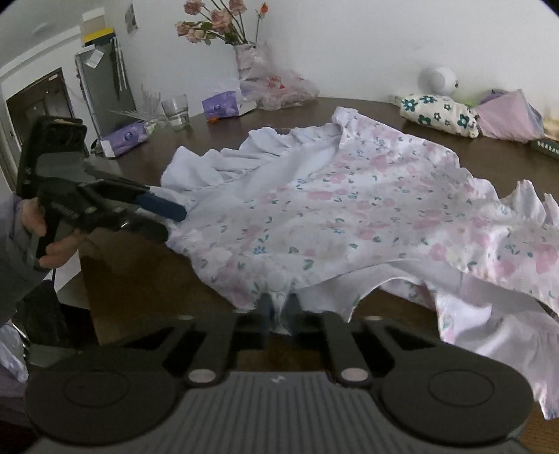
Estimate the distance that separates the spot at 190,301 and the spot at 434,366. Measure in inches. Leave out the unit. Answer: 7.1
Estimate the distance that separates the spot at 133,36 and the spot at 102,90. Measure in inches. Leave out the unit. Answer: 33.1
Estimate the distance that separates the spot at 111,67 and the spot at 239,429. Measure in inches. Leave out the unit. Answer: 126.9
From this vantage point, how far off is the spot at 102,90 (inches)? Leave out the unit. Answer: 78.2
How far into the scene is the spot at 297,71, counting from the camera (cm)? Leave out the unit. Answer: 78.1
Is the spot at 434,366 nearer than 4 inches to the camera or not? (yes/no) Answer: Yes.
